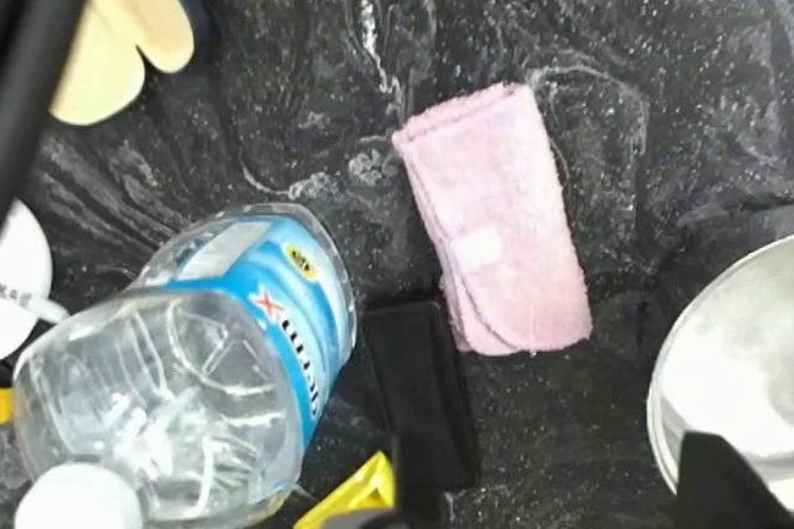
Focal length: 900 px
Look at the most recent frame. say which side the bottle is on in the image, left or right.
left
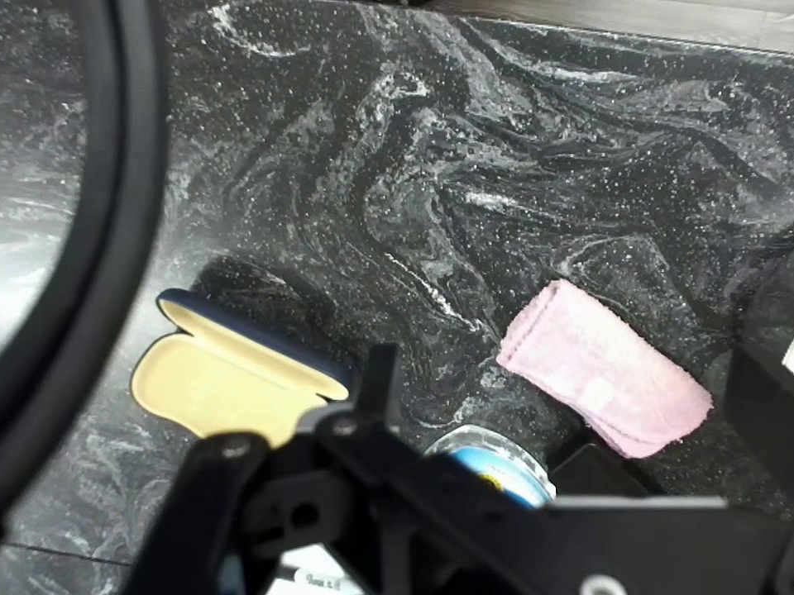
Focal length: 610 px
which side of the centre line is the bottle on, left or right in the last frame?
right
